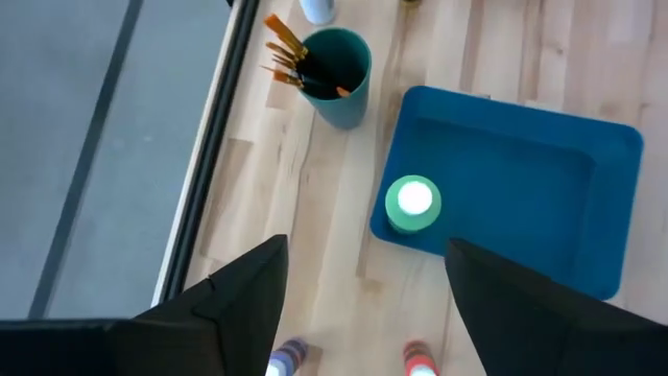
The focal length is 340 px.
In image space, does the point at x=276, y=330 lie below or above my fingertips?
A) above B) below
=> B
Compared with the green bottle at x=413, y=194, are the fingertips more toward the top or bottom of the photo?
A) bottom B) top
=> A
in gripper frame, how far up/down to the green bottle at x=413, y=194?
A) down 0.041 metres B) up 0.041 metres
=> A
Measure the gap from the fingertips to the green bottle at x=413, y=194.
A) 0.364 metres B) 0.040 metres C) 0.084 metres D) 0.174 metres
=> D
